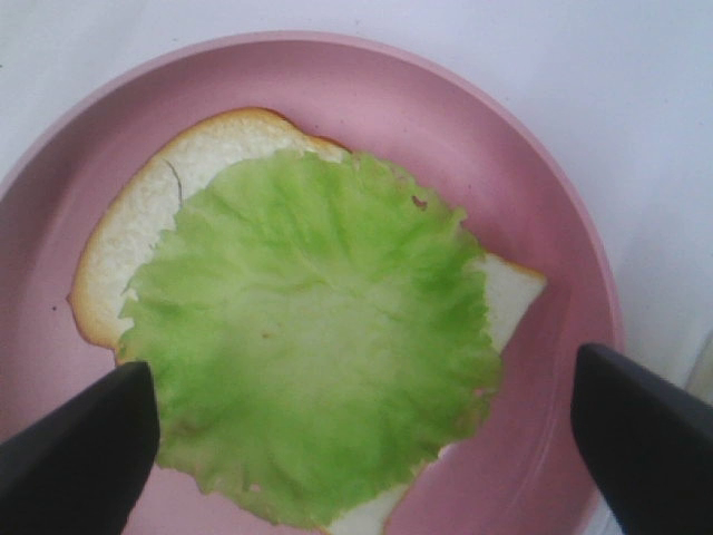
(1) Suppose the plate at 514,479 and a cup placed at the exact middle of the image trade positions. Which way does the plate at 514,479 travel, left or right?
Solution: left
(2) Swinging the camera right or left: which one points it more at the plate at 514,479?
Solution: right
